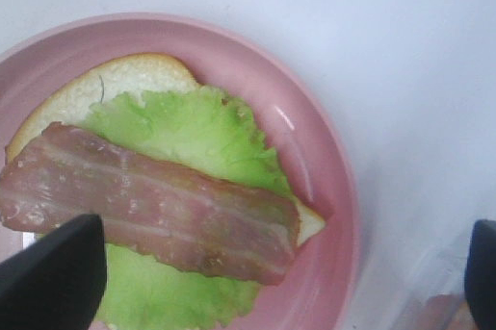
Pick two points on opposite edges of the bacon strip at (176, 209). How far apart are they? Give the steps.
True size ≈ 13.1 cm
Edge pixels: (4, 168), (296, 239)
Apparent size = √((296 - 4)² + (239 - 168)²) = 301 px
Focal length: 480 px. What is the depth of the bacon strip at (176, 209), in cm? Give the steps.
Depth = focal length × true size / apparent size = 480 × 13.1 / 301 = 20.9 cm
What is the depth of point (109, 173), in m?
0.215
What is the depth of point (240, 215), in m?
0.223
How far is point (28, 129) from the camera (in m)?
0.220
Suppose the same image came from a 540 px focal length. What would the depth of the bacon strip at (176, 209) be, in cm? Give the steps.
Depth = focal length × true size / apparent size = 540 × 13.1 / 301 = 23.5 cm
